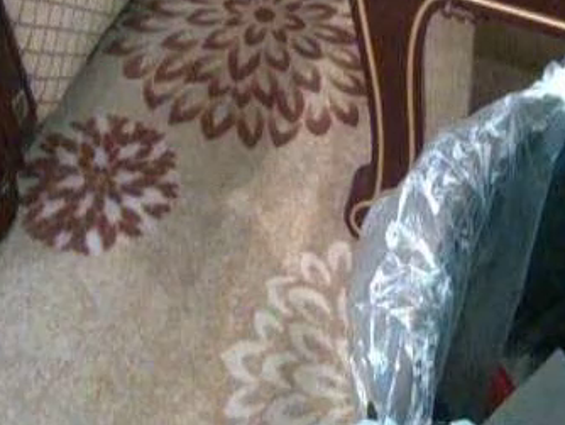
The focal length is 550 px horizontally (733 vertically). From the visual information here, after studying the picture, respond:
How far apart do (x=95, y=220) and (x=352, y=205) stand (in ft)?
1.158

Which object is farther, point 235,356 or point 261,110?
point 261,110

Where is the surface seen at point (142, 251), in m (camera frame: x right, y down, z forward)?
(-0.181, 0.039, 0.778)

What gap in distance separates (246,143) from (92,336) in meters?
0.319

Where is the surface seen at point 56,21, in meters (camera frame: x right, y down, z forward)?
(-0.304, -0.197, 0.824)

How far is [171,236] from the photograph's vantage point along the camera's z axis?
79.3 cm

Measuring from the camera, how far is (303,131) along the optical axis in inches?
35.88

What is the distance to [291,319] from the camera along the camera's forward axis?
2.360 feet

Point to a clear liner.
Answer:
(506, 193)

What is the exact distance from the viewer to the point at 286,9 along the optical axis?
109.7 cm

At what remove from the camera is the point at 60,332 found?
71.2 cm

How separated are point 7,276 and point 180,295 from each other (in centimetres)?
21.2

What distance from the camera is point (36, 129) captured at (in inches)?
32.44

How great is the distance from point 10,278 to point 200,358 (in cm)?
25.6

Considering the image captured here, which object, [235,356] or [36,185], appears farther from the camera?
[36,185]

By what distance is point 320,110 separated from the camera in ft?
3.085

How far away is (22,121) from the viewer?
0.786 m

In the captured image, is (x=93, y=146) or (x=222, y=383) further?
(x=93, y=146)
